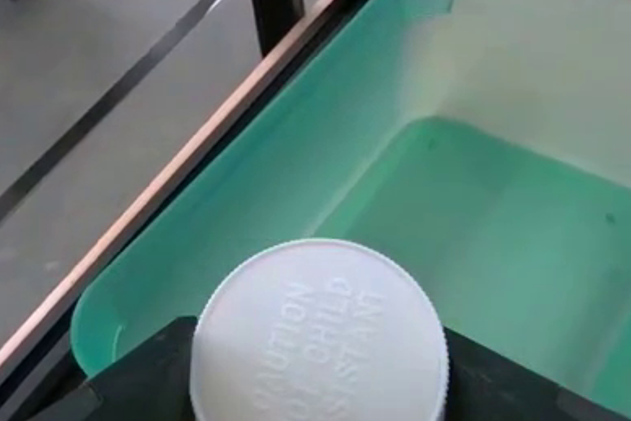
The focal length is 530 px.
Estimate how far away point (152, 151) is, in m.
1.445
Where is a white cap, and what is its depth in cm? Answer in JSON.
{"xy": [321, 353], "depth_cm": 9.1}
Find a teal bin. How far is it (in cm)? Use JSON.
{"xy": [516, 134], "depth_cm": 21.4}
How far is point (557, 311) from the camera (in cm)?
18.1
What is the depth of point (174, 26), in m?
1.731
